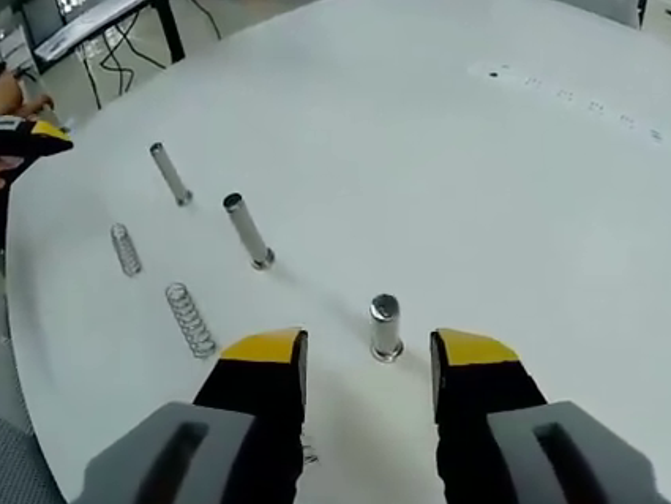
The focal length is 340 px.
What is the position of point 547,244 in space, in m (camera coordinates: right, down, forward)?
(0.151, -0.001, 0.207)

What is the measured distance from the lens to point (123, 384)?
17.8 cm

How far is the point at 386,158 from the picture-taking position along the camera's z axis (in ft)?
0.936

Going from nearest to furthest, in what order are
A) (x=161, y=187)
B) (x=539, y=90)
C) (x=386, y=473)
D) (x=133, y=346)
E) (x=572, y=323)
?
(x=386, y=473) < (x=572, y=323) < (x=133, y=346) < (x=161, y=187) < (x=539, y=90)

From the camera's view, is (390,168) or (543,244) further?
(390,168)

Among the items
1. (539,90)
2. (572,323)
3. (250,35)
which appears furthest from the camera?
(250,35)

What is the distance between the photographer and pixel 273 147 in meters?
0.317

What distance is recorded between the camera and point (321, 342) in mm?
189

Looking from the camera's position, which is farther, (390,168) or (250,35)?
(250,35)

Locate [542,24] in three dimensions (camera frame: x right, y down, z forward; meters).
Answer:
(0.511, -0.542, 0.562)

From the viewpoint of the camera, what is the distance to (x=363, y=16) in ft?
1.981

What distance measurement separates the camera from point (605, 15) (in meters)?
0.596

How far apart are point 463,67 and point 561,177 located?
0.260 m

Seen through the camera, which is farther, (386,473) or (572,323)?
(572,323)

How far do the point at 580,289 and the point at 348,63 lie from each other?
42.5 centimetres

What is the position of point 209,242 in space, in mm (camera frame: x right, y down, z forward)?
(-98, -5, 247)

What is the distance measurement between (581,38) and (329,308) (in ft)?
2.771

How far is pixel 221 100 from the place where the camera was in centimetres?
40.6

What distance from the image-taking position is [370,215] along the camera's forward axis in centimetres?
24.5

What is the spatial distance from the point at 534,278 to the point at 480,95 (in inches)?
10.37

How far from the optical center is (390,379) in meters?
0.170

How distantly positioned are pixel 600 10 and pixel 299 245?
47.49 inches

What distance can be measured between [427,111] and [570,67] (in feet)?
1.147
